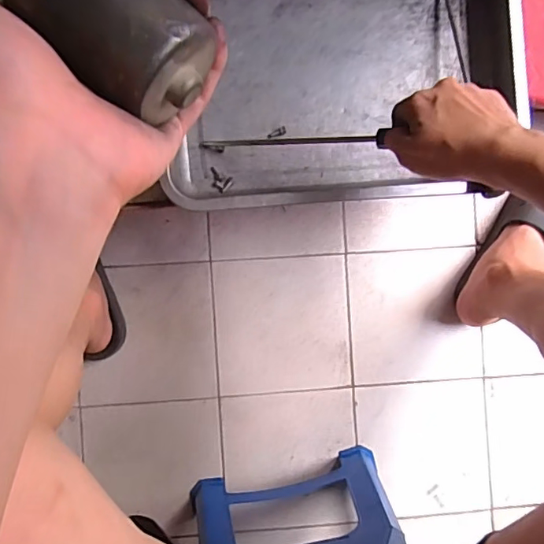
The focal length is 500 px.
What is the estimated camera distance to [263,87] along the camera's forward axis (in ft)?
1.888

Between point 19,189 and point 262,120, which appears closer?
point 19,189

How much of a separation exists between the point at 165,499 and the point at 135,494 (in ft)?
0.148

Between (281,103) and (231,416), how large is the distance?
0.435 m

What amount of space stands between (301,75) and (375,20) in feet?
0.350

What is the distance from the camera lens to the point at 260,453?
2.389ft

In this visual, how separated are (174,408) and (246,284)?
211 millimetres

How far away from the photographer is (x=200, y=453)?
72.2 centimetres

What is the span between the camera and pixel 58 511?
9.67 inches

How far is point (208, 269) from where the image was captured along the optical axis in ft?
2.439

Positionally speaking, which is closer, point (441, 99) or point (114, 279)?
point (441, 99)

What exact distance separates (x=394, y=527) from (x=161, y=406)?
14.13 inches

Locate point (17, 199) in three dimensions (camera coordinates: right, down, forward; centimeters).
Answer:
(-8.1, -2.3, 16.1)

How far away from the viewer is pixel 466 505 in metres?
0.749

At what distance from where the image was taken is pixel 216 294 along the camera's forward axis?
74.3 centimetres

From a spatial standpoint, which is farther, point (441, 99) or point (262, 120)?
point (262, 120)

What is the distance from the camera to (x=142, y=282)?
73.1cm

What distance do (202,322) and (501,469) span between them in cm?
50.5

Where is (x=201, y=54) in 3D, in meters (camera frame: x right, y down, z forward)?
(-0.029, -0.087, 0.208)

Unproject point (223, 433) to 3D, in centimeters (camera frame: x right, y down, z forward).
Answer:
(-7.2, 23.8, 72.7)

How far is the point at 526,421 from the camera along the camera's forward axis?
0.745 metres

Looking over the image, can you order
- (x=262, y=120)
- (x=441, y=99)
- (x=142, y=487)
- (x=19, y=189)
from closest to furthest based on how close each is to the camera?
1. (x=19, y=189)
2. (x=441, y=99)
3. (x=262, y=120)
4. (x=142, y=487)

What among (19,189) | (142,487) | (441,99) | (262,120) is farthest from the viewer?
(142,487)
